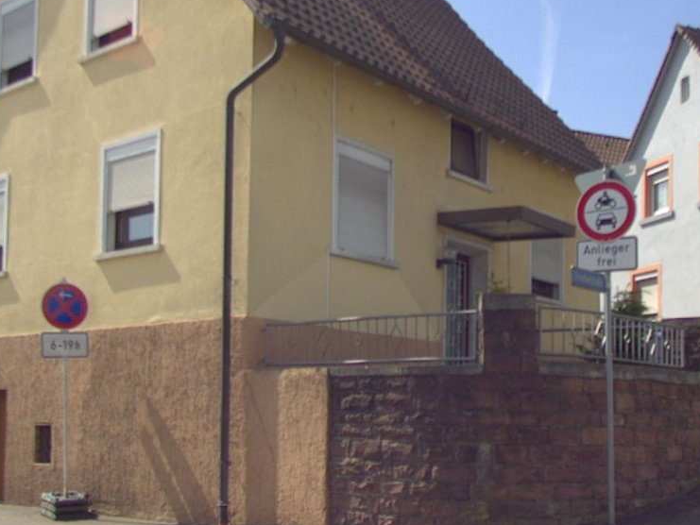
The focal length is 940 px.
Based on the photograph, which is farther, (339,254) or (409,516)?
(339,254)

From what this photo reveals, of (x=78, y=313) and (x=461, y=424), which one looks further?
(x=78, y=313)

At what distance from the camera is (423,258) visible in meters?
13.2

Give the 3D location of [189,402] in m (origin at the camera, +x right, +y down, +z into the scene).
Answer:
(-1.89, 1.60, 11.03)

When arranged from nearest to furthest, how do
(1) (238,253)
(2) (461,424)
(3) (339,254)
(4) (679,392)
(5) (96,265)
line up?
(2) (461,424), (4) (679,392), (1) (238,253), (3) (339,254), (5) (96,265)

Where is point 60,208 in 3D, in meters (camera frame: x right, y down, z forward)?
(-3.98, -0.71, 13.33)

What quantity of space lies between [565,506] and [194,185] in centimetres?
575

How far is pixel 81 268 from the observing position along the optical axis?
12654mm

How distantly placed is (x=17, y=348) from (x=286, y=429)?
18.2 feet

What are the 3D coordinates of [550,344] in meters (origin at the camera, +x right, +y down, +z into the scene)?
(1.90, 0.75, 8.87)

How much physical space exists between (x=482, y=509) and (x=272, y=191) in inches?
175

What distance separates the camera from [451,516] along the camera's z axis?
8586 millimetres

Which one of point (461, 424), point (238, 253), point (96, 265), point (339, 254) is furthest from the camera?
point (96, 265)

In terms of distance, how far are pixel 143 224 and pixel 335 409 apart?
4498mm

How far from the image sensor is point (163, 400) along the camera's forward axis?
11.3m

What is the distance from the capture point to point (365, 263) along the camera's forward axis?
12.2 metres

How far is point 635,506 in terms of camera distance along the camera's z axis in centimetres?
887

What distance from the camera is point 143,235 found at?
1267 cm

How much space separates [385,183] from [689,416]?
4.97 metres

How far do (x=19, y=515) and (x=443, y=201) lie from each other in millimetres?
7246

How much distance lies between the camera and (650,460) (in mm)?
9034

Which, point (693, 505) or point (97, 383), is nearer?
point (693, 505)

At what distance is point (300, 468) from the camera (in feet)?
31.9
